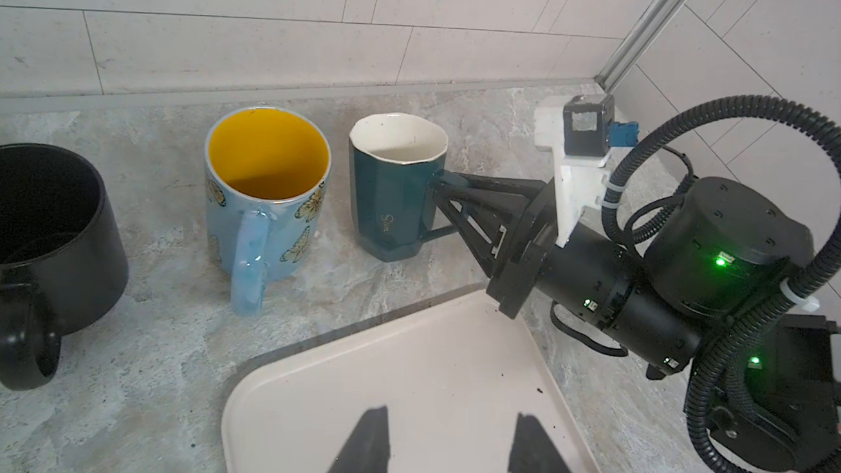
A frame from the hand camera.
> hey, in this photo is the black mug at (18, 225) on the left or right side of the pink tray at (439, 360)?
left
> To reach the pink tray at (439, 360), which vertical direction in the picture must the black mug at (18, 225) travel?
down
